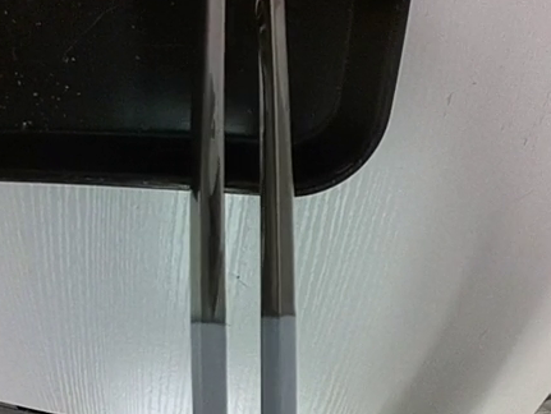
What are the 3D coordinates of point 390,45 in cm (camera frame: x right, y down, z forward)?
(4.3, -6.1, 15.4)

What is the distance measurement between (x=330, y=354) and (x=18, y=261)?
0.186 meters

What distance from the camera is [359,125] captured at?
173 mm

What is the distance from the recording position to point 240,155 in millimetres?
184

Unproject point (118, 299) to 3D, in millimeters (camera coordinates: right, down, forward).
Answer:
(-84, 49, 222)

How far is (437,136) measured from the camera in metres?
0.193

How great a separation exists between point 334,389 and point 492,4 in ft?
0.778

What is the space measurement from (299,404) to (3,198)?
0.721 feet

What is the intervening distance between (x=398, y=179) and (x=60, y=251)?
0.561ft

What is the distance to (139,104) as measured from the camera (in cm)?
17.6

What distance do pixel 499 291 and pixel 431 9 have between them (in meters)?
0.166

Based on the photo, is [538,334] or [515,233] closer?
[515,233]

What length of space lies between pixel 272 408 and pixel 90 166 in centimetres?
13.2

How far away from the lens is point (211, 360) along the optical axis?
0.069m

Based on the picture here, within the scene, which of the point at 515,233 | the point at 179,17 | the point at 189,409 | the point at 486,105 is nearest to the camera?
the point at 179,17

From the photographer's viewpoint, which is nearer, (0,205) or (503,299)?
(0,205)

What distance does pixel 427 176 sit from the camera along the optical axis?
0.202 m

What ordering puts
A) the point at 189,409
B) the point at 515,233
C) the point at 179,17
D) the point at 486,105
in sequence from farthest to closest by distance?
the point at 189,409 → the point at 515,233 → the point at 486,105 → the point at 179,17

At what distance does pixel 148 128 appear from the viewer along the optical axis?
18.1 centimetres

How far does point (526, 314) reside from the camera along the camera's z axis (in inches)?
9.84

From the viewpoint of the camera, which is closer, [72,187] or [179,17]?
[179,17]

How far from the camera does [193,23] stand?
16.3 centimetres

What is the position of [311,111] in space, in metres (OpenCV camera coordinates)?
(0.015, -0.040, 0.184)
